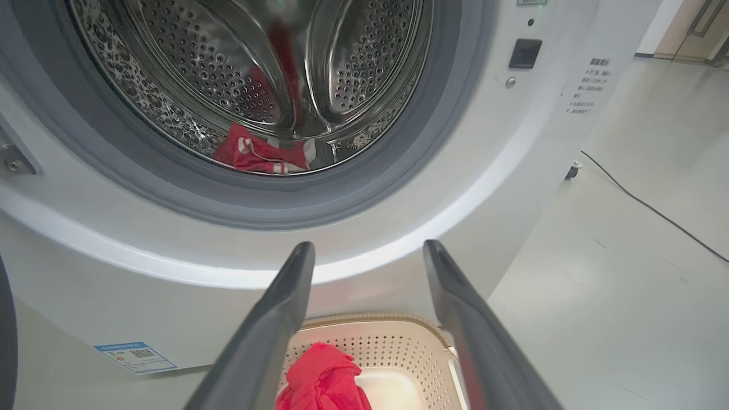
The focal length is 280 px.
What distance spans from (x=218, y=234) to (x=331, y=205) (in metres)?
0.118

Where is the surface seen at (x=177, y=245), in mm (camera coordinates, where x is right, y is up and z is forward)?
(-186, -27, 272)

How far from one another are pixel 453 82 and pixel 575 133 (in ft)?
0.426

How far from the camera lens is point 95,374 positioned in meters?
0.358

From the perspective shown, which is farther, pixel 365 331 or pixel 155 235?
pixel 365 331

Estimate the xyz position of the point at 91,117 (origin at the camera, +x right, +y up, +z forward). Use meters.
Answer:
(-0.203, 0.075, 0.195)

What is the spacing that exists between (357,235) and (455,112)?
0.159 meters

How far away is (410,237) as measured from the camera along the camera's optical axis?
313 millimetres

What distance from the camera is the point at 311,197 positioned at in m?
0.277

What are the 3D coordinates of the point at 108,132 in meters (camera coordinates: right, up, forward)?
(-0.199, 0.067, 0.206)

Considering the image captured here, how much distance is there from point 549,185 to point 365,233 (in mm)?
201

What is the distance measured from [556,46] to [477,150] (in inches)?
3.73

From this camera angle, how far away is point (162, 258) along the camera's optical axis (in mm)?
281

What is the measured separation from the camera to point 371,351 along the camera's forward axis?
1.352 ft

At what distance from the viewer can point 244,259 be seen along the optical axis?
1.000 feet

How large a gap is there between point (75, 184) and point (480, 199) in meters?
0.365

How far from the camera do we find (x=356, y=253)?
324 millimetres

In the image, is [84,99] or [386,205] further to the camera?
[386,205]

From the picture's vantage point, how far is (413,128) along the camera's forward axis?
0.779 ft

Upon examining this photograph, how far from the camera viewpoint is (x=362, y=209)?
0.976 feet

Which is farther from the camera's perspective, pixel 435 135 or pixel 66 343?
pixel 66 343
